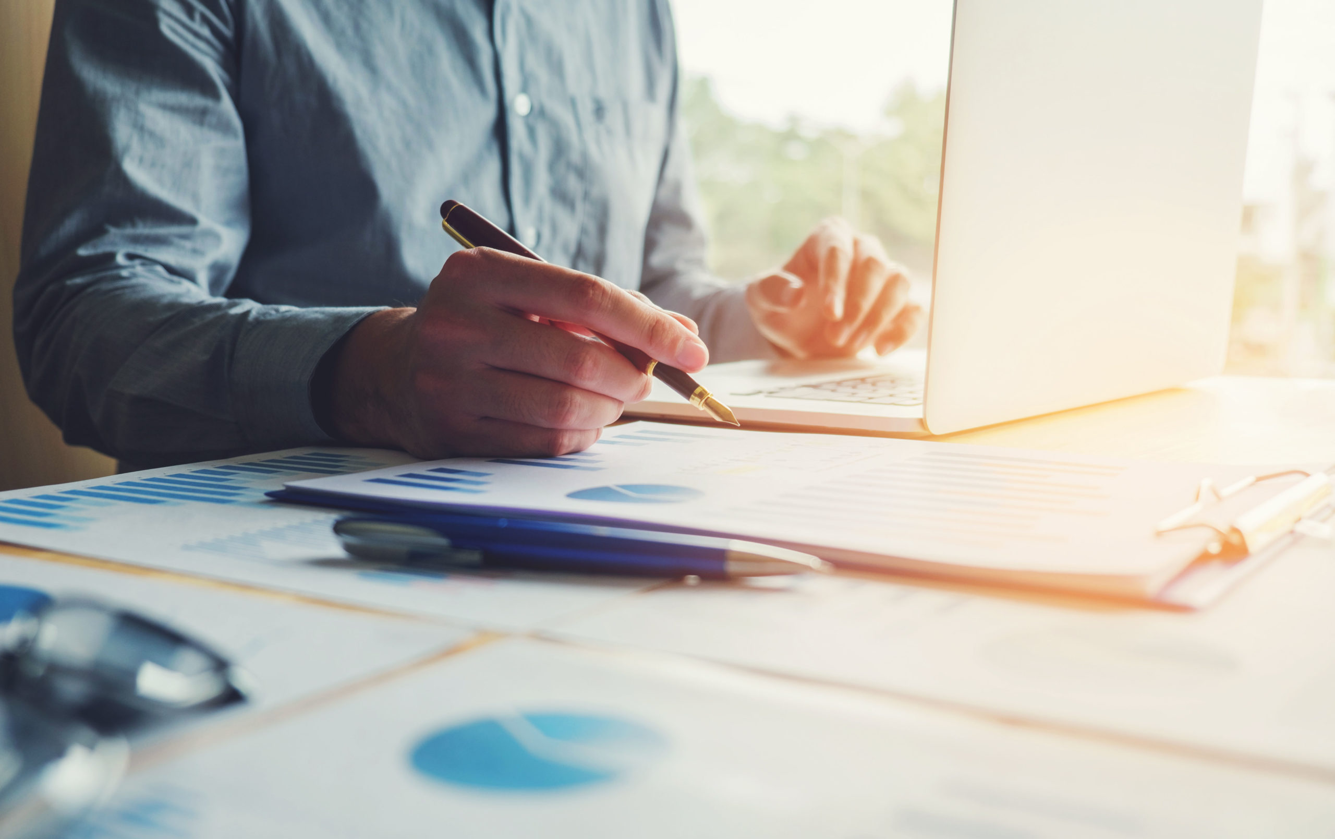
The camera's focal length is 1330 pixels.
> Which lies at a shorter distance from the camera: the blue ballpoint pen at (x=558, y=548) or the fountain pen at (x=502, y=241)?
The blue ballpoint pen
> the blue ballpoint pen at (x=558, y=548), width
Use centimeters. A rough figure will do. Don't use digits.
One centimetre
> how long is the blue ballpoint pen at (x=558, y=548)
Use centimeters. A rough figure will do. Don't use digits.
Twelve centimetres
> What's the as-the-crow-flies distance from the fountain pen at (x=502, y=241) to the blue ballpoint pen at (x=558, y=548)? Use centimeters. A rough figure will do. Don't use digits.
Nineteen centimetres
